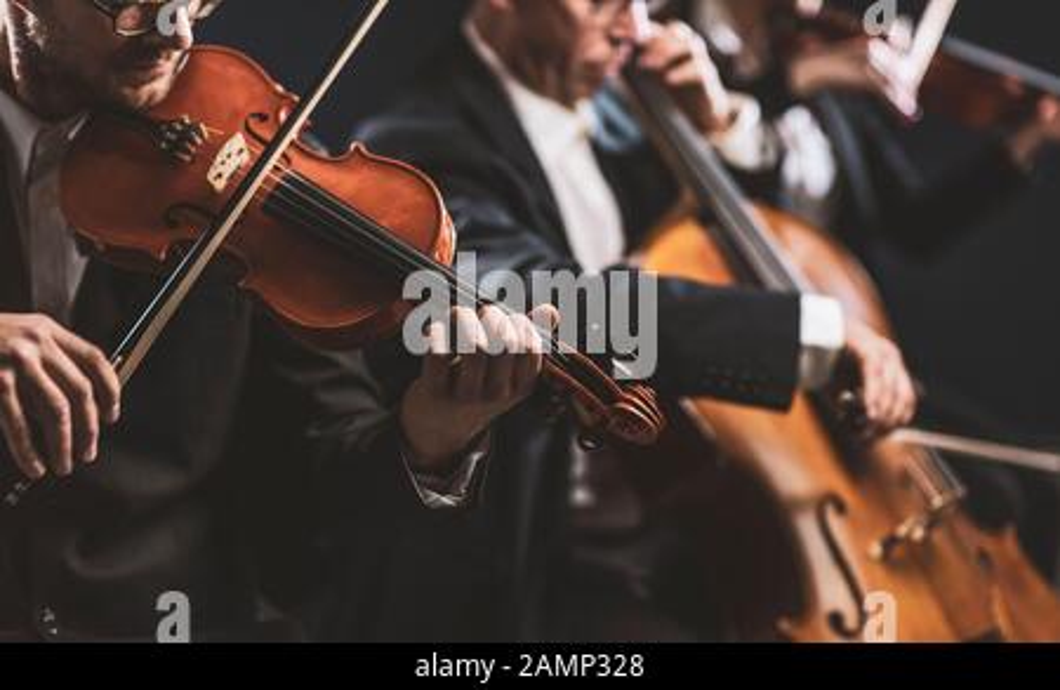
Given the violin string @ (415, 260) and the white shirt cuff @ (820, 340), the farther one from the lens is the white shirt cuff.
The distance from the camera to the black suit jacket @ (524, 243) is 2.45 meters.
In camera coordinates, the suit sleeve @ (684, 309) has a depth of 2.47 meters.
